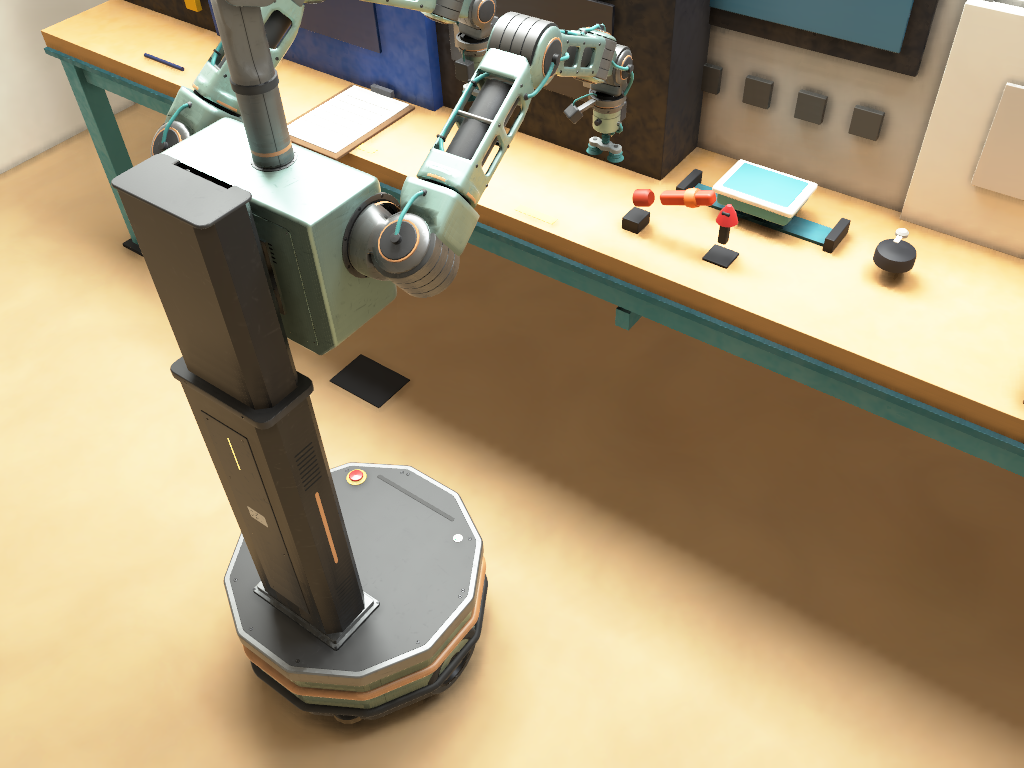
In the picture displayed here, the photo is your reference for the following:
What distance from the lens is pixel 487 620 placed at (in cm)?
223.2

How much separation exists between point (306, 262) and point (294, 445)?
0.34 m

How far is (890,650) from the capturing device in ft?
7.01

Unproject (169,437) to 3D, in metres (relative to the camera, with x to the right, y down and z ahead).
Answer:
(-0.976, 0.152, 2.687)

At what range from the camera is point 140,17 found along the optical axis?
2.85 m

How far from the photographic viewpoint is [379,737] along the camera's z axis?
6.694 feet

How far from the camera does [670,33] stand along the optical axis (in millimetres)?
1880

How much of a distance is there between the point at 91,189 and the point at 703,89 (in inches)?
100.14

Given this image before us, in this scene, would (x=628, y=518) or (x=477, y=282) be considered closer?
(x=628, y=518)

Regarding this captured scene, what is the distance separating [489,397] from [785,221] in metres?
1.10

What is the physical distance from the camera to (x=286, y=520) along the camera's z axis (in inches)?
64.70

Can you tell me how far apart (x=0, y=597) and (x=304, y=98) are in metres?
1.47

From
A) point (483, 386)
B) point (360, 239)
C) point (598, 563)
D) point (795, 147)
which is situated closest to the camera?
point (360, 239)

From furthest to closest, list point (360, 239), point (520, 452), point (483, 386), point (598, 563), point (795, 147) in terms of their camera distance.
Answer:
1. point (483, 386)
2. point (520, 452)
3. point (598, 563)
4. point (795, 147)
5. point (360, 239)

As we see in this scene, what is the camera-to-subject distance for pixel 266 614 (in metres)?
1.97

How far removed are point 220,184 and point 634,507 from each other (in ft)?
4.85

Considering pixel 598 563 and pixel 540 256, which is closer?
pixel 540 256

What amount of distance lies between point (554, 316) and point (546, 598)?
1.03 meters

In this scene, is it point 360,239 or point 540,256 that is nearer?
point 360,239

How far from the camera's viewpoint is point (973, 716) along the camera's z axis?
2.02 metres

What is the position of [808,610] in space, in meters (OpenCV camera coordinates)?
(0.697, 0.533, 2.218)

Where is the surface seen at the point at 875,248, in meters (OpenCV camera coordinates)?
(0.739, -0.276, 1.918)

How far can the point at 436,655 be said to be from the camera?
197.7cm
